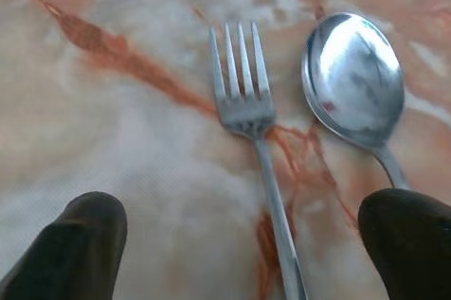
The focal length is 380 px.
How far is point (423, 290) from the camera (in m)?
0.076
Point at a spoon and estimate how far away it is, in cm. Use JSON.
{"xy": [351, 68], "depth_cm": 15.1}
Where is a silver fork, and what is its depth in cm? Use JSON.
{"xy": [248, 114], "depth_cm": 16.0}
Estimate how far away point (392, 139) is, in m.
0.156
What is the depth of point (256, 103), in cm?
16.3
